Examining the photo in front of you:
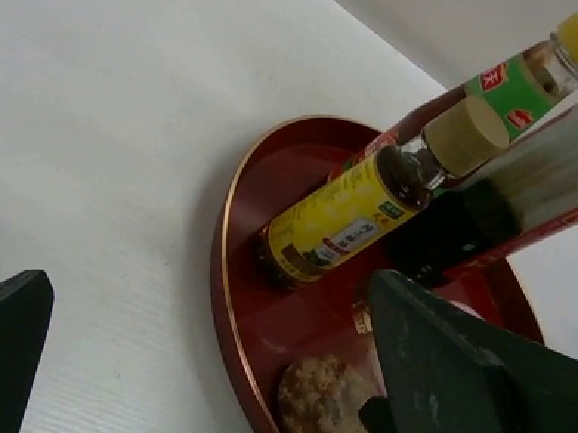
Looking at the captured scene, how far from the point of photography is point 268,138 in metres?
0.377

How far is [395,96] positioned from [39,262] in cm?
40.0

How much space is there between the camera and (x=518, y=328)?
0.483 m

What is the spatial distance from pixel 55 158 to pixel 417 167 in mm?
183

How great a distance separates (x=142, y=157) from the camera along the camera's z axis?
1.089ft

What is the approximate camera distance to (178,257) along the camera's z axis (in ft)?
1.034

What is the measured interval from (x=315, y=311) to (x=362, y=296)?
0.158 feet

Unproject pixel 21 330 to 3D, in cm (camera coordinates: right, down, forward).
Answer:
(-6.0, 2.6, 12.3)

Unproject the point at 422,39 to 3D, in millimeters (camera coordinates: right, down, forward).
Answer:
(144, -194, 648)

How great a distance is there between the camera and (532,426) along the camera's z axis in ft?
0.241

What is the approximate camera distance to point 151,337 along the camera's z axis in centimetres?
28.2

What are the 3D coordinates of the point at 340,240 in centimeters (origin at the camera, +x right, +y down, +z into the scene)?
(2.7, 1.3, 30.9)

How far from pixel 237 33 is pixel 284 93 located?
0.061 m

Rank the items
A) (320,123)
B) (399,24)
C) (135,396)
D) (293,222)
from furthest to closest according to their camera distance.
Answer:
1. (399,24)
2. (320,123)
3. (293,222)
4. (135,396)

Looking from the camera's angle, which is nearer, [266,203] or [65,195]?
[65,195]

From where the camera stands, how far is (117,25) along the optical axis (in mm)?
370

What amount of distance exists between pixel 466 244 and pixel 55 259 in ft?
0.867

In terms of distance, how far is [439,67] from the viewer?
0.667 meters

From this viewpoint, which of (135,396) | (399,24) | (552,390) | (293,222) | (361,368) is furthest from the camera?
(399,24)

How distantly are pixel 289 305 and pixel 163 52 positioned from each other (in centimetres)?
19.0

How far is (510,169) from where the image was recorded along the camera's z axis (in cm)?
38.9

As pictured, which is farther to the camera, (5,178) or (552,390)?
(5,178)
